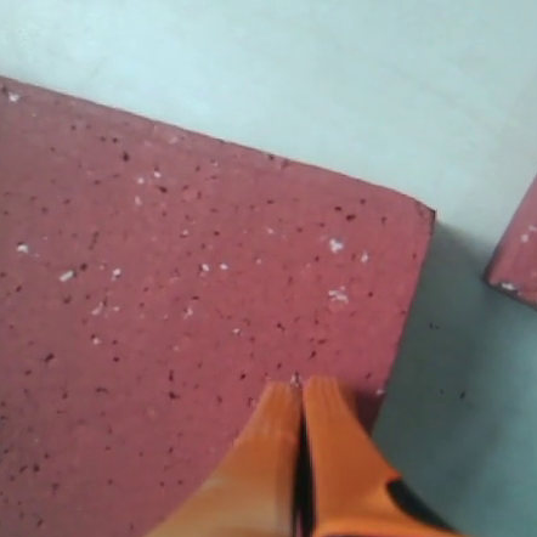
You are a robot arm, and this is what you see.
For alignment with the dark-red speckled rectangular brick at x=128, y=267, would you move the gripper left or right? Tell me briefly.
Easy: left.
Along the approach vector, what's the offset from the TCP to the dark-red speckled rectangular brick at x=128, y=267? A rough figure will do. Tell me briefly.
Close to 0.03 meters.
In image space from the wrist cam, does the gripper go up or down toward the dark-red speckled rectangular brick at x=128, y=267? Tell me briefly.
Up from the camera's view.
